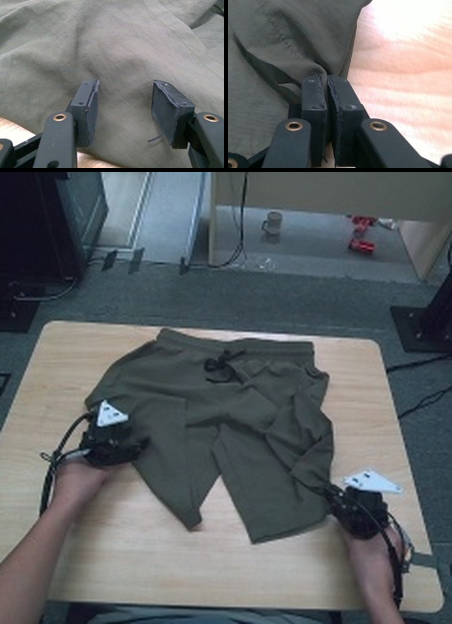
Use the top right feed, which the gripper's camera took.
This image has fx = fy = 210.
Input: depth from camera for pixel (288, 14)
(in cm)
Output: 9.5
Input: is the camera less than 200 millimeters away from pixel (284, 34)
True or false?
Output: True
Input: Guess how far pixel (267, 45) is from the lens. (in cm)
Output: 9.8
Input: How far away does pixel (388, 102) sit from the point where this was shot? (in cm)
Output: 12.5
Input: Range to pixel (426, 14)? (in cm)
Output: 16.2
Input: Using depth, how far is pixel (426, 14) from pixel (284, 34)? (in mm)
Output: 113
